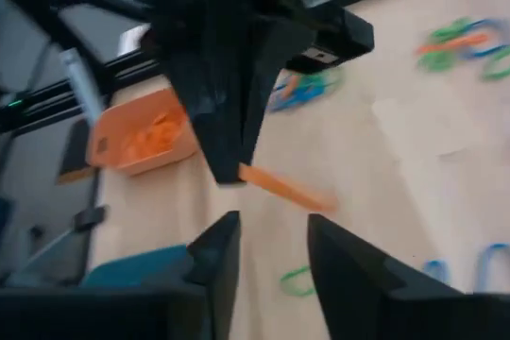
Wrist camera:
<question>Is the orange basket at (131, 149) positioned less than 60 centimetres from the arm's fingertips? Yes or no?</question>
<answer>Yes.</answer>
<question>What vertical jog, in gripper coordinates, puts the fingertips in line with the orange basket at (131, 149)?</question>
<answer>7.9 centimetres down.</answer>
